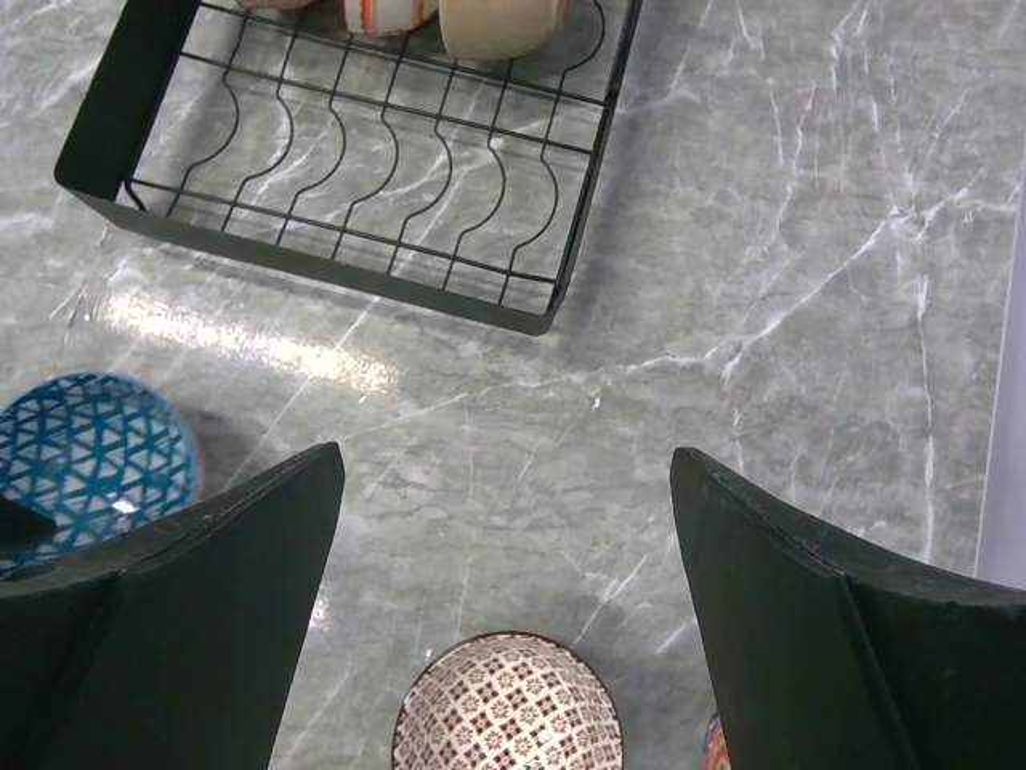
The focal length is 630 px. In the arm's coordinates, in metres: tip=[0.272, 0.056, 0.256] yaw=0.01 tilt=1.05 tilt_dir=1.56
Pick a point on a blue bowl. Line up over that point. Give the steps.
Blue bowl: at (98, 453)
Going straight down, the gripper lands at: (510, 480)
Error right in the picture ≈ -0.240 m
Error up in the picture ≈ 0.014 m
Picture right, in the arm's axes = (cos(yaw), sin(yaw)) = (cos(0.01), sin(0.01)) = (1.000, 0.010)
Picture up, in the arm's axes = (-sin(yaw), cos(yaw)) = (-0.010, 1.000)
Move = error right × picture right + error up × picture up = -0.240 × (1.000, 0.010) + 0.014 × (-0.010, 1.000) = (-0.240, 0.012) m
Goal = tip + move = (0.272, 0.056) + (-0.240, 0.012) = (0.032, 0.068) m
Length of the move = √((-0.240)² + 0.012²) = 0.240 m
Already lined up (within 0.02 m)? 0.240 ≥ 0.02, so no
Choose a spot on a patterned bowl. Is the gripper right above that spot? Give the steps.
Patterned bowl: at (507, 701)
Going straight down, the gripper lands at: (510, 480)
Error right in the picture ≈ -0.001 m
Error up in the picture ≈ -0.115 m
Picture right, in the arm's axes = (cos(yaw), sin(yaw)) = (cos(0.01), sin(0.01)) = (1.000, 0.010)
Picture up, in the arm's axes = (-sin(yaw), cos(yaw)) = (-0.010, 1.000)
Move = error right × picture right + error up × picture up = -0.001 × (1.000, 0.010) + (-0.115) × (-0.010, 1.000) = (0.000, -0.115) m
Goal = tip + move = (0.272, 0.056) + (0.000, -0.115) = (0.272, -0.059) m
Length of the move = √(0.000² + (-0.115)²) = 0.115 m
Lined up (within 0.02 m)? 0.115 ≥ 0.02, so no
